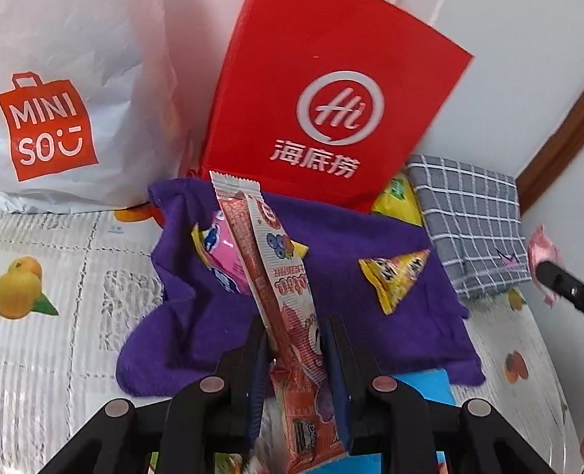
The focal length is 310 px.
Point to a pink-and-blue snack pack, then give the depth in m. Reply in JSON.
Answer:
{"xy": [220, 258], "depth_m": 0.255}

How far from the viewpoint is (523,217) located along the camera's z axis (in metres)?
0.616

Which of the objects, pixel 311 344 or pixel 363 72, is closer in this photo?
pixel 311 344

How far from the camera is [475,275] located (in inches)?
15.94

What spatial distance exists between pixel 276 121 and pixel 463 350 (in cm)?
31.9

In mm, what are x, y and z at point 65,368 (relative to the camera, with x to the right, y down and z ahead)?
(-177, 101, 181)

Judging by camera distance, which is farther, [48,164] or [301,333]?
[48,164]

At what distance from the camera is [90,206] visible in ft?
0.905

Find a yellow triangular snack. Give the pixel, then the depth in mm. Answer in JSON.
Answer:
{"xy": [396, 276], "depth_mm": 337}

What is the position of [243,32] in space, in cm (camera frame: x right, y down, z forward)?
(-3.9, -16.3, 21.0)

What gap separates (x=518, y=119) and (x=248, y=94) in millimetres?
526

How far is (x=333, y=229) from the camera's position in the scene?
381 millimetres

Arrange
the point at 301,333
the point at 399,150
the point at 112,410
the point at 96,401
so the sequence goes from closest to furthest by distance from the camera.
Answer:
the point at 112,410 → the point at 301,333 → the point at 96,401 → the point at 399,150

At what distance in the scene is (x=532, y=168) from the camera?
0.557 meters

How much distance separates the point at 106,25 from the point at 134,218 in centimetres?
20.0

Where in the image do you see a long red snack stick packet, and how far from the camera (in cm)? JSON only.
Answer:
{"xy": [276, 279], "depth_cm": 11.2}

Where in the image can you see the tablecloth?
(21, 350)

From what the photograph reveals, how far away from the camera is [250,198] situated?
12.4 centimetres

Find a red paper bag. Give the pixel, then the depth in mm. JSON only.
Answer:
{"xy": [327, 95], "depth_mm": 267}

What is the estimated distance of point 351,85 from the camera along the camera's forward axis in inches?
10.27

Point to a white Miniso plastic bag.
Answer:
[47,70]

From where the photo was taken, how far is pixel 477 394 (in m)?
0.304

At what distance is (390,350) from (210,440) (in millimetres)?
284
